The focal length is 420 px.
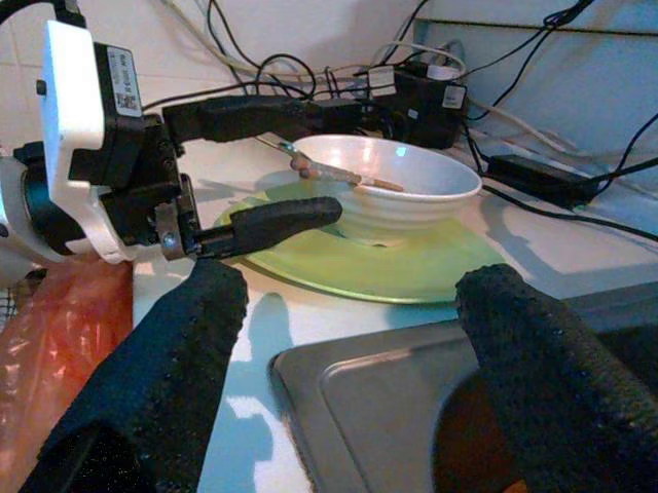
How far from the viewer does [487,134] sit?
669mm

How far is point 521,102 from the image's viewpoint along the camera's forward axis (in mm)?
604

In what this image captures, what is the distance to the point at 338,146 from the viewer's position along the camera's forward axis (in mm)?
401

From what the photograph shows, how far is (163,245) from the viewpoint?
0.622 ft

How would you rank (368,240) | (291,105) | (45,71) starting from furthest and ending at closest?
(368,240) → (291,105) → (45,71)

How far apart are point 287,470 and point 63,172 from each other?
0.480 ft

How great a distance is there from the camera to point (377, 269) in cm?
31.3

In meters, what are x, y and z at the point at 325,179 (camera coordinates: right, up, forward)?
(0.000, 0.036, 0.237)

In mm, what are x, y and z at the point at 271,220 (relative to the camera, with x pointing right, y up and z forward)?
(-25, 11, 199)

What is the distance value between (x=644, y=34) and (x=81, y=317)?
0.67 m

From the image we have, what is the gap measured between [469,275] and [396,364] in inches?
5.51

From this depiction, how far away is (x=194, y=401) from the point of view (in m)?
0.07

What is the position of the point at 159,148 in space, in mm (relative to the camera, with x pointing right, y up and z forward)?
(-77, 44, 193)

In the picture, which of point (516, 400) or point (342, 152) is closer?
point (516, 400)

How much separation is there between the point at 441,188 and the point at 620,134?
273 mm

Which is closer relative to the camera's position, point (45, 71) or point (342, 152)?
point (45, 71)

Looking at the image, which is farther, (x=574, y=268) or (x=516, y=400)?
(x=574, y=268)

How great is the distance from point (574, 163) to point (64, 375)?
25.18 inches

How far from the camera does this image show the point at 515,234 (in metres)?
0.42

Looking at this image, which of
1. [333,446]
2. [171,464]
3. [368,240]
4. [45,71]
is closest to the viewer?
[171,464]

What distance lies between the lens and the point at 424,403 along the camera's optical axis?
0.692ft

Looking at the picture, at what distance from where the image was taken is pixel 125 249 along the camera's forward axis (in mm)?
202

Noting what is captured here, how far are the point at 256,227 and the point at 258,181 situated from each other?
0.930 feet
